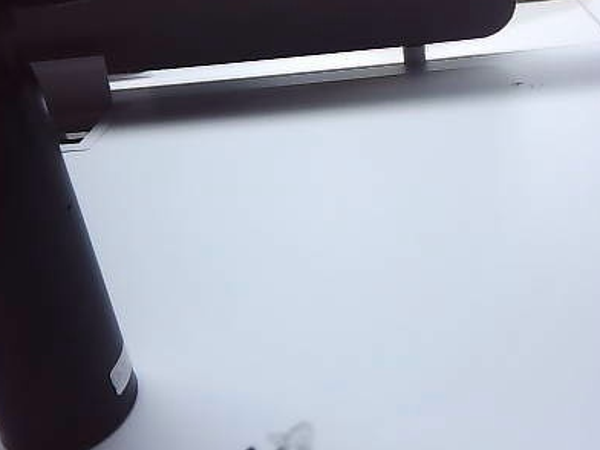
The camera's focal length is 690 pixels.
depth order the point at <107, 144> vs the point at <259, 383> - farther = point at <107, 144>
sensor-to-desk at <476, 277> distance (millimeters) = 392
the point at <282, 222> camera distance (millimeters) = 478
